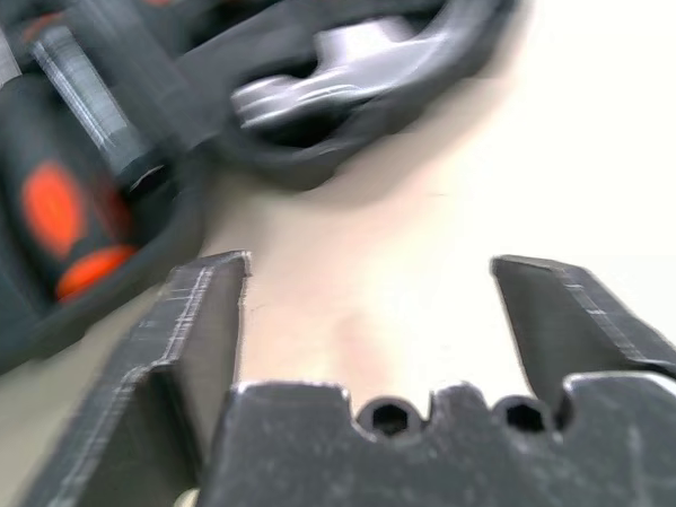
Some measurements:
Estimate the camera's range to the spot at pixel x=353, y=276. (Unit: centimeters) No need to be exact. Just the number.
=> 16
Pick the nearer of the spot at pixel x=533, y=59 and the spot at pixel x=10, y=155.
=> spot at pixel x=10, y=155
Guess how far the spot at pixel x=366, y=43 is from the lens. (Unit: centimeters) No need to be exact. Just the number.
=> 17
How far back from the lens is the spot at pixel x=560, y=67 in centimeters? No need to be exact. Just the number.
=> 19
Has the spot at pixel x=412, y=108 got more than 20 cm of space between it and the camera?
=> No.
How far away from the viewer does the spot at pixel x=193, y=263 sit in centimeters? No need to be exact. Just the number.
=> 9
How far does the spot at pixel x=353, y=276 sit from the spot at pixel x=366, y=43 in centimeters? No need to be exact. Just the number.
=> 9
